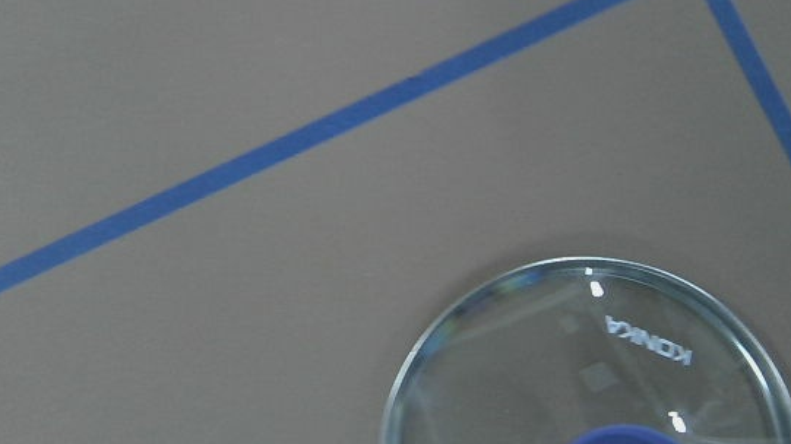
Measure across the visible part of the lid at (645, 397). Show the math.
Real span ~ 17.3 cm
Endpoints: (389, 397), (788, 397)
Span in the image = 788 - 389 = 399 px
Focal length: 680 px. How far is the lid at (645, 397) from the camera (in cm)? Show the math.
Depth = focal length * real span / span in the image = 680 * 17.3 / 399 = 29.5 cm
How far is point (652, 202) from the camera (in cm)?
30.3
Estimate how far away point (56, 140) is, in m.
0.306
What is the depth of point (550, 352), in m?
0.298
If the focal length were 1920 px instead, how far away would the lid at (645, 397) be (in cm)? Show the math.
Depth = focal length * real span / span in the image = 1920 * 17.3 / 399 = 83.2 cm
